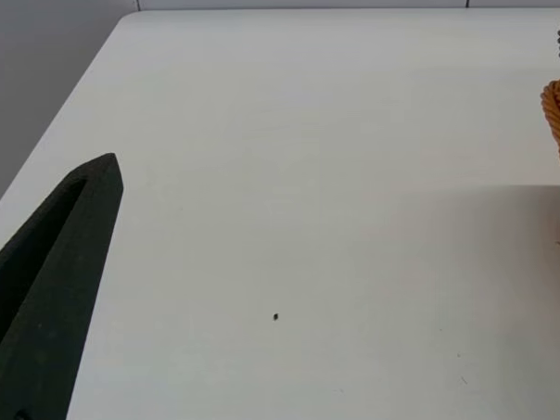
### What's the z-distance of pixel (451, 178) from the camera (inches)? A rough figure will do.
Roughly 18 in from the viewpoint.

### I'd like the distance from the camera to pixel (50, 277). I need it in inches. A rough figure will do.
Around 4 in.

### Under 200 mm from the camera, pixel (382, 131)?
No.

